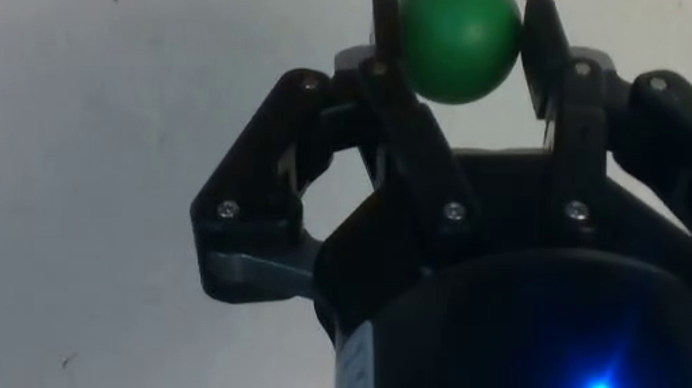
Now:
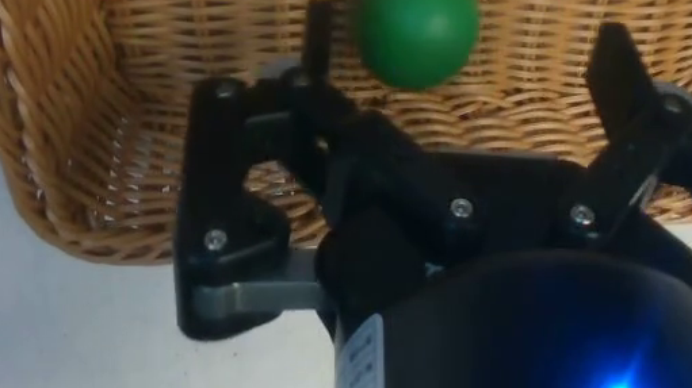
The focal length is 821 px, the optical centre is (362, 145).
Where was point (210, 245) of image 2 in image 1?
moved
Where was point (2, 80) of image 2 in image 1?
out of view
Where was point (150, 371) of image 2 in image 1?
[76, 50]
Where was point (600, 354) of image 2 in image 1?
on the gripper
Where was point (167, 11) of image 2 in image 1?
out of view
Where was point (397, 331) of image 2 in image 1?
on the gripper
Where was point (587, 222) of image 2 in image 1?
moved
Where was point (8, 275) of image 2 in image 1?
out of view
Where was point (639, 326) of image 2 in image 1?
on the gripper
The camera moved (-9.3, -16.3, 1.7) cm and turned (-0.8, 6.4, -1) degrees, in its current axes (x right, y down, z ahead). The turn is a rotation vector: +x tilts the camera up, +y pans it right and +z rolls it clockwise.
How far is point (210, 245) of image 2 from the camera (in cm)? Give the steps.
Same point in image 1: it moved, so can't triangulate
Depth ≈ 14.3 cm
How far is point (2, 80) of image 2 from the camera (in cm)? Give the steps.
Same point in image 1: out of view, so can't triangulate
Depth ≈ 23.0 cm
